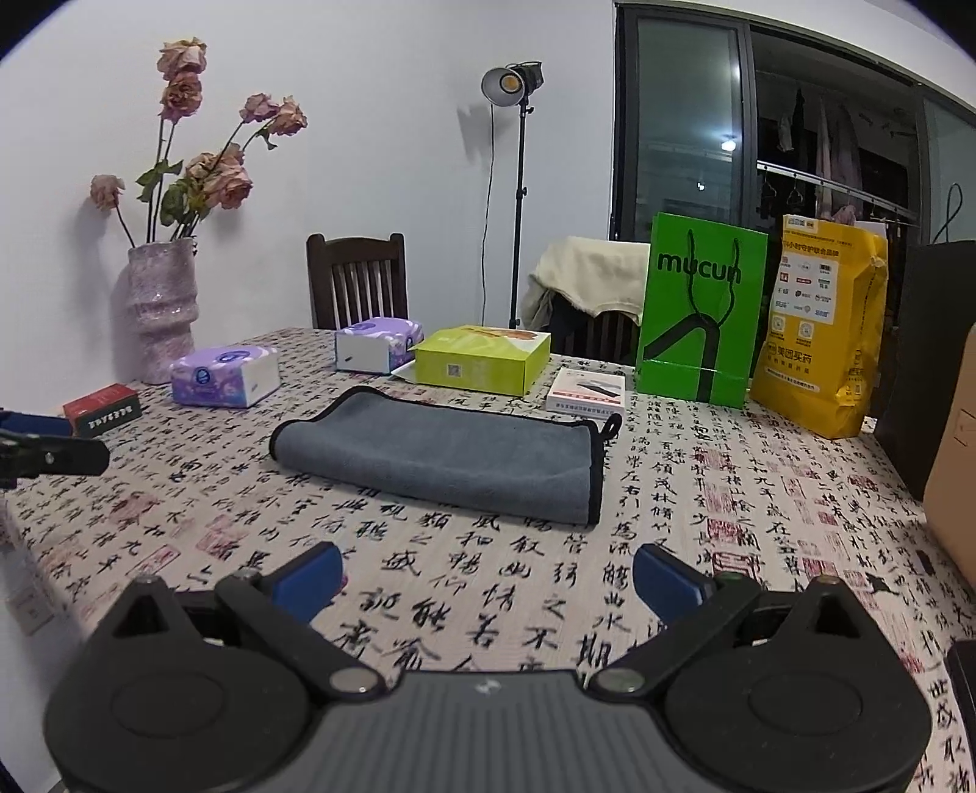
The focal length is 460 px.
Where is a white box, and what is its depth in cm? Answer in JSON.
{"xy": [591, 394], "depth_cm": 54.8}
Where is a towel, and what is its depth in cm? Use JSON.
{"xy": [601, 276], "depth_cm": 138.0}
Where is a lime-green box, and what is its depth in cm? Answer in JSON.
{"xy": [469, 356], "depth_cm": 58.7}
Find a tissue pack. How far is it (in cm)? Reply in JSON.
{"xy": [218, 376], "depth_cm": 49.3}
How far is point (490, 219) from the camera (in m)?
1.763
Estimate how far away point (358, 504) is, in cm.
34.3
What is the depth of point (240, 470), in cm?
37.7
